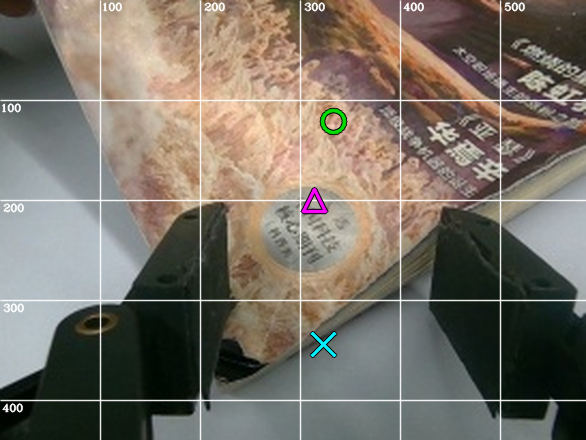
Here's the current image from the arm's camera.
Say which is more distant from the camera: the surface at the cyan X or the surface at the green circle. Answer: The surface at the green circle.
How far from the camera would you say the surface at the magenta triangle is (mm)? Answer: 128 mm.
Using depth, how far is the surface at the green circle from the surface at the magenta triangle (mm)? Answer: 27 mm.
